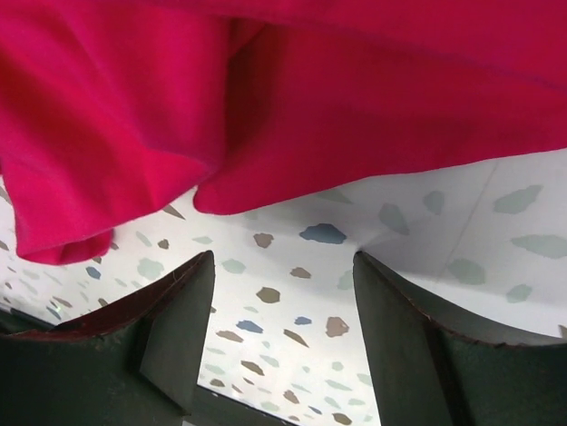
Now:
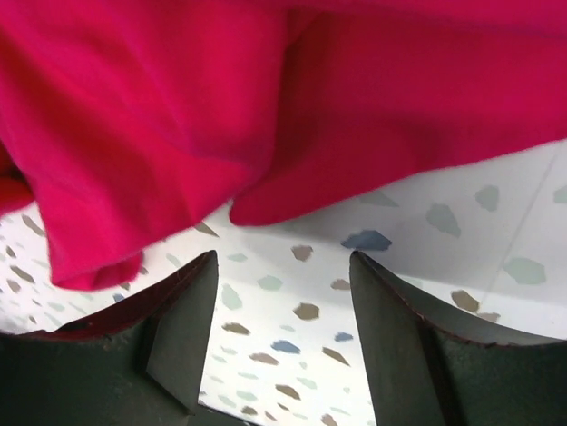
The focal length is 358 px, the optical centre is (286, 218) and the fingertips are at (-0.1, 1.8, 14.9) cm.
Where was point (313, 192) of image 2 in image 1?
[272, 185]
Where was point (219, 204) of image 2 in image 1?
[179, 194]
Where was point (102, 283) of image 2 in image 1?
[72, 258]
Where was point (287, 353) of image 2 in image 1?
[251, 332]
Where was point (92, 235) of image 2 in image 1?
[56, 213]
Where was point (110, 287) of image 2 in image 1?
[81, 261]
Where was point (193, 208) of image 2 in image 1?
[155, 195]
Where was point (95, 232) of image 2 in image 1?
[59, 210]
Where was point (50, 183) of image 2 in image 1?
[13, 161]
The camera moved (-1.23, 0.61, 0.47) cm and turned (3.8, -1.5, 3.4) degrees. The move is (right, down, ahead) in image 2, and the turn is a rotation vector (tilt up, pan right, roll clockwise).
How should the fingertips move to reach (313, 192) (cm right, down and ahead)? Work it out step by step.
Same point in image 1: (272, 185)
Lens distortion: small
With the camera's turn undone = (272, 185) rotated by (-3.8, 1.5, -3.4) degrees = (280, 209)
Parallax in x = 280 − 313 = -33 px
Pixels from centre = 280 − 286 = -6 px
Depth = (focal length × move right − pixels from centre × move ahead) ÷ parallax = (358 × (-1.23) − (-6) × 0.47) ÷ (-33) = (-440.34 − (-2.82)) ÷ (-33) = -437.52 ÷ (-33) = 13.3 cm
Right of the camera = (x − centre x) × depth ÷ focal length = (313 − 286) × 13.3 ÷ 358 = 1.0 cm
Down from the camera = (y − centre y) × depth ÷ focal length = (192 − 218) × 13.3 ÷ 358 = -1.0 cm
Offset = (right, down, depth) − fingertips = (1.0, -1.0, 13.3) − (-0.1, 1.8, 14.9) = (1.1, -2.8, -1.6) cm
If I closed now, would that point be between the fingertips? no
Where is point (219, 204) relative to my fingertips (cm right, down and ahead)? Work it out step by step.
Same point in image 1: (179, 194)
Lens distortion: small
With the camera's turn undone = (179, 194) rotated by (-3.8, 1.5, -3.4) degrees = (189, 224)
Parallax in x = 189 − 219 = -30 px
Pixels from centre = 189 − 286 = -97 px
Depth = (focal length × move right − pixels from centre × move ahead) ÷ parallax = (358 × (-1.23) − (-97) × 0.47) ÷ (-30) = (-440.34 − (-45.59)) ÷ (-30) = -394.75 ÷ (-30) = 13.2 cm
Right of the camera = (x − centre x) × depth ÷ focal length = (219 − 286) × 13.2 ÷ 358 = -2.5 cm
Down from the camera = (y − centre y) × depth ÷ focal length = (204 − 218) × 13.2 ÷ 358 = -0.5 cm
Offset = (right, down, depth) − fingertips = (-2.5, -0.5, 13.2) − (-0.1, 1.8, 14.9) = (-2.4, -2.3, -1.7) cm
If I closed now, would that point be between the fingertips? no
